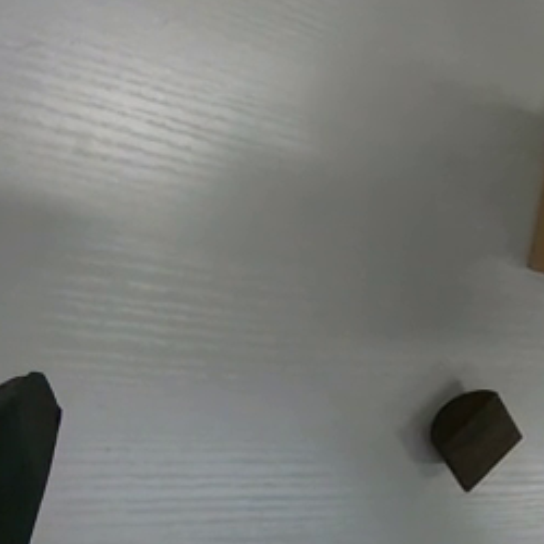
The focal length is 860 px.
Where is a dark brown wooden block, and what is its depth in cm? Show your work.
Position in the image: (475, 431)
Opposite edges: (453, 402), (495, 463)
Apparent span = sqrt((495 - 453)**2 + (463 - 402)**2) = 74 px
True span ~ 3.2 cm
Depth = focal length * true span / apparent span = 860 * 3.2 / 74 = 37.2 cm
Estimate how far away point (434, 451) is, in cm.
36.8
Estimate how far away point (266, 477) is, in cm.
32.9
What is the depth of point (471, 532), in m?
0.389
